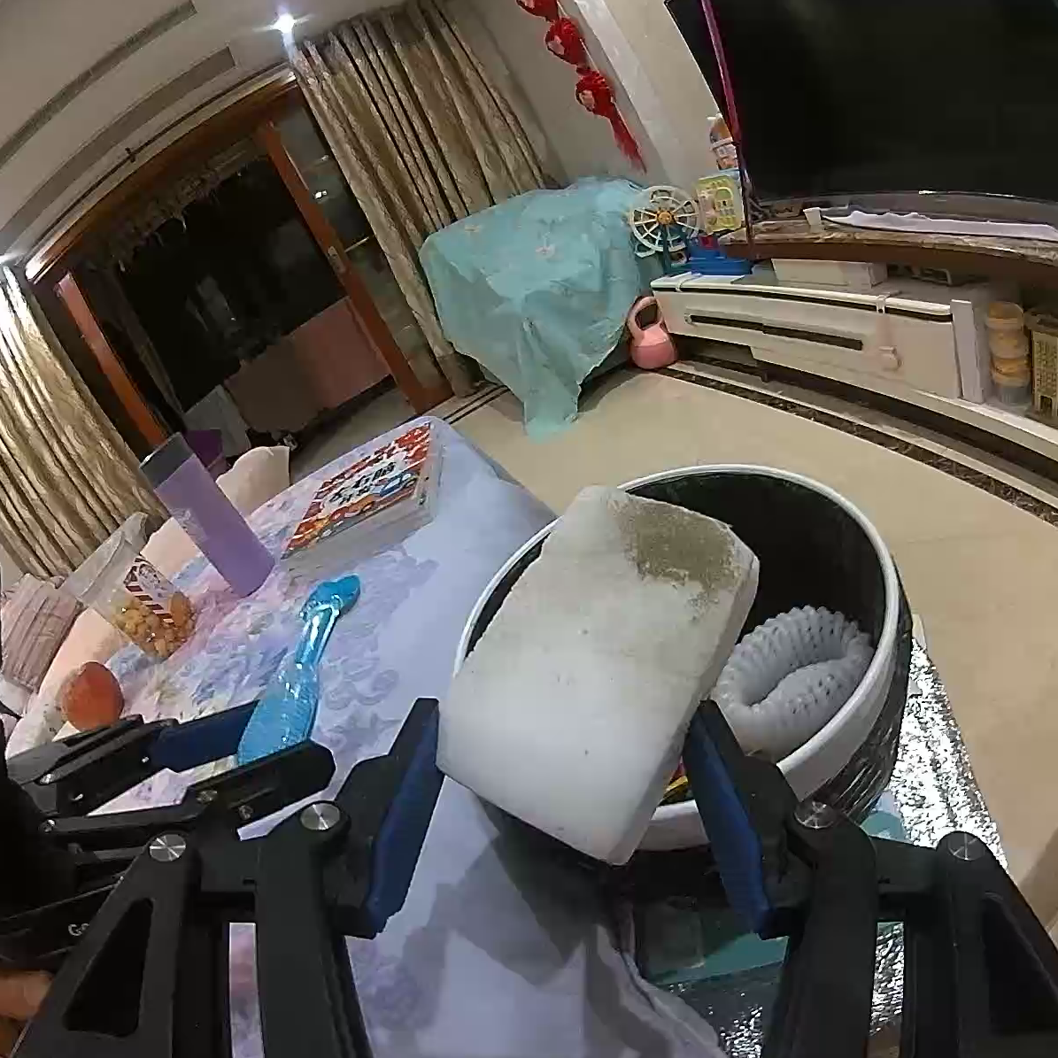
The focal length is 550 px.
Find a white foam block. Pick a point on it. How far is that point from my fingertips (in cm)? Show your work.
Where the fingertips would meet: pixel (565, 720), depth ~ 12.9 cm
White foam block: pixel (567, 712), depth ~ 11.0 cm
Ahead = object depth - fingertip depth = 11.0 - 12.9 = -1.9 cm
Right of the fingertips ~ 0.0 cm
Down from the fingertips ~ -0.7 cm
Distance = sqrt(ahead**2 + right**2 + down**2) = sqrt((-1.9)**2 + 0.0**2 + (-0.7)**2) = 2.0 cm
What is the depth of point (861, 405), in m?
1.19
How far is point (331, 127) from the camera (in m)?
1.77
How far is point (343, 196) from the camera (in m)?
2.20
